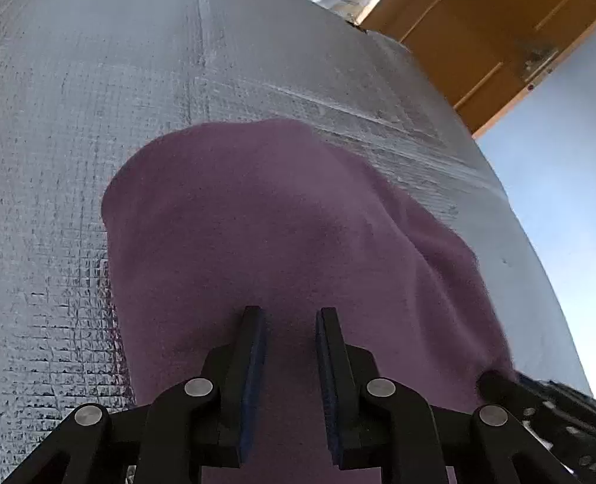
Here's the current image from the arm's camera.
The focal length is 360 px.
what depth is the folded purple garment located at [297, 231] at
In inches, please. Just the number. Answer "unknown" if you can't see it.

5.6

